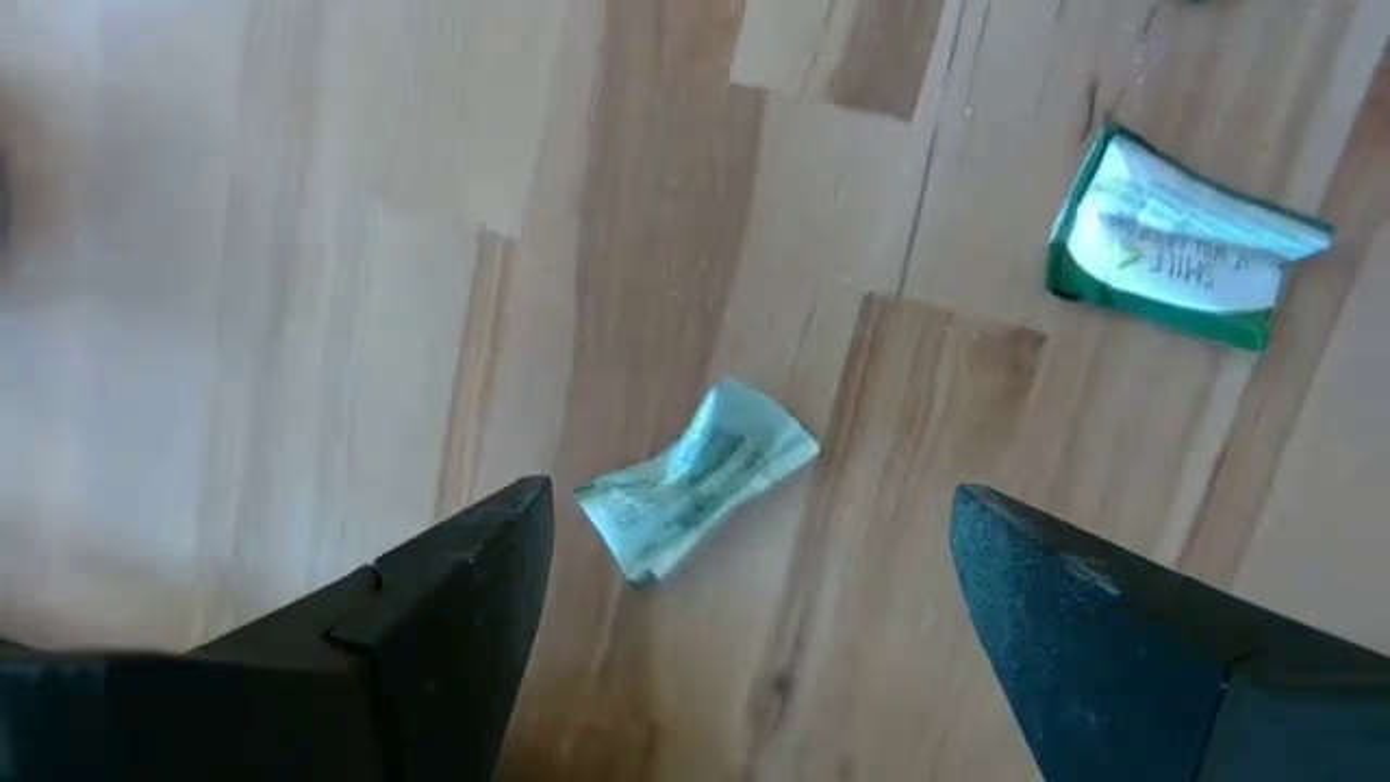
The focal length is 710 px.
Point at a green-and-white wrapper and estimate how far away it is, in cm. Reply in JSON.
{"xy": [659, 502], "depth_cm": 18.3}
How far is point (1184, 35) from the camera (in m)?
0.149
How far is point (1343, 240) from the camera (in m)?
0.149
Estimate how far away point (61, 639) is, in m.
0.233
